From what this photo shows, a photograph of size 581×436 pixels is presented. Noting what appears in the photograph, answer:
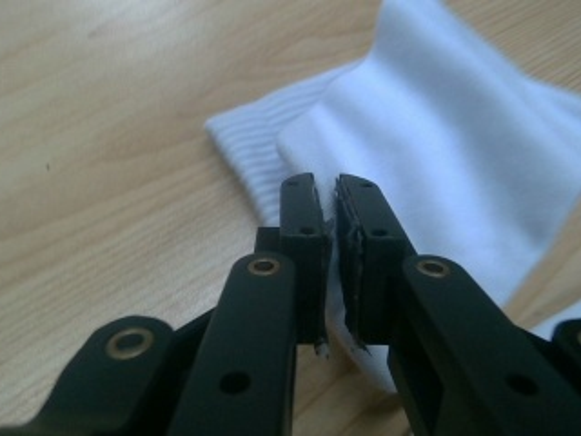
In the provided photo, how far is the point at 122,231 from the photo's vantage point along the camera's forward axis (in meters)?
0.129

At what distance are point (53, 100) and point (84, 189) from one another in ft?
0.135

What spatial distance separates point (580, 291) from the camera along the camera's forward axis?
0.120 meters

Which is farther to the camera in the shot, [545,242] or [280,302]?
[545,242]

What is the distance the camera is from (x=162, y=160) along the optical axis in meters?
0.138

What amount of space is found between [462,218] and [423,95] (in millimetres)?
50

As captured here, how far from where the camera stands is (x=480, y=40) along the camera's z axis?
0.152m

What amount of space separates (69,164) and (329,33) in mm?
110

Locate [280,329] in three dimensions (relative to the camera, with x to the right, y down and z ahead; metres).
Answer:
(-0.001, 0.017, 0.061)

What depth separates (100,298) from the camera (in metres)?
0.121

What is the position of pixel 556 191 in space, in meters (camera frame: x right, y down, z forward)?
(0.088, -0.009, 0.128)

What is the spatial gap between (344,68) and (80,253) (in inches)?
4.48

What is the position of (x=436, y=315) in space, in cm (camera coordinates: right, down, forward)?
(2.4, 1.6, 6.3)

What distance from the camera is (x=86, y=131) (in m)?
0.143

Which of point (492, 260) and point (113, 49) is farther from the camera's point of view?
point (113, 49)

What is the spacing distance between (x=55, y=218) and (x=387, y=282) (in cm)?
11.0

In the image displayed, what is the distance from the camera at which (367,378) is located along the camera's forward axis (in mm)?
113

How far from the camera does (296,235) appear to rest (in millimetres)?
82

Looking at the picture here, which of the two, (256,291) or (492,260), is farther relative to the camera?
(492,260)

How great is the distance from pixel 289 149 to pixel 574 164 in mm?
98

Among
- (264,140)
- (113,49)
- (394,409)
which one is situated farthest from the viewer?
(113,49)

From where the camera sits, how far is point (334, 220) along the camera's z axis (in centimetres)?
10.7

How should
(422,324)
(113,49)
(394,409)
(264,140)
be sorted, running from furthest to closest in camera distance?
(113,49), (264,140), (394,409), (422,324)
